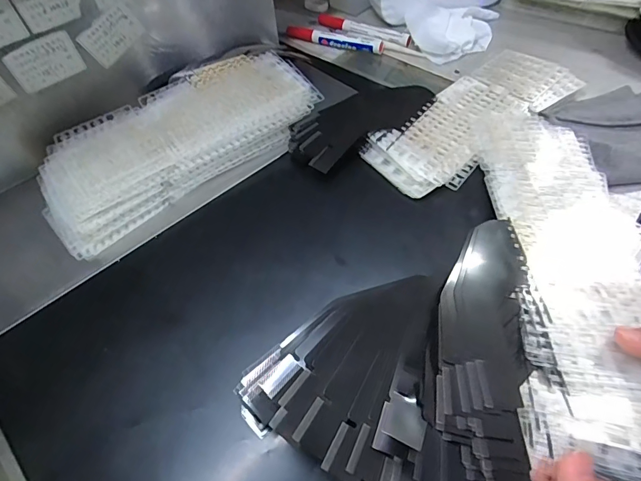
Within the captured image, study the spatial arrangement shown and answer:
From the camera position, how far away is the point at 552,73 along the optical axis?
46.0cm

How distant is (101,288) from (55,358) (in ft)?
0.20

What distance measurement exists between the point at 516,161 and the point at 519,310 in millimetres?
163

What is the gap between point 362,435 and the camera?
0.23 metres

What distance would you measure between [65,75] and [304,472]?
1.368ft

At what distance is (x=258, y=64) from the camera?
17.72 inches

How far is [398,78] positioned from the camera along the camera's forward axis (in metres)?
0.51

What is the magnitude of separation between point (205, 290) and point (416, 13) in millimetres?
459

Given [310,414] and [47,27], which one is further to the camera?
[47,27]

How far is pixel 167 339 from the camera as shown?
30.8 cm

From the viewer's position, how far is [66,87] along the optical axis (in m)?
0.41

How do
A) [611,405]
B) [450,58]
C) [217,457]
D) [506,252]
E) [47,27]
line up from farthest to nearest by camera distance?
[450,58] → [47,27] → [506,252] → [217,457] → [611,405]

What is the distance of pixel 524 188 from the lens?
0.34 meters

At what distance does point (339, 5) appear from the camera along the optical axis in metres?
0.61

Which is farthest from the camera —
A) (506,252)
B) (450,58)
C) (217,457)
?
(450,58)

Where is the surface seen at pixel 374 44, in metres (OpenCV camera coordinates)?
(0.070, -0.255, 0.526)

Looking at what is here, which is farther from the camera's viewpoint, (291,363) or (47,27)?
(47,27)

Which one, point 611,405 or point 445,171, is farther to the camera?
point 445,171

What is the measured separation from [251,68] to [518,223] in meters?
0.32

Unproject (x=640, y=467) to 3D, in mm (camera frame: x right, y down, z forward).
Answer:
(166, 117, 209)

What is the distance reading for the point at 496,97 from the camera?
1.419 ft

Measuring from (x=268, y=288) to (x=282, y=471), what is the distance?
0.439 ft

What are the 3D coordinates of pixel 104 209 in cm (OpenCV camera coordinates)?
(-19.3, -2.8, 36.0)
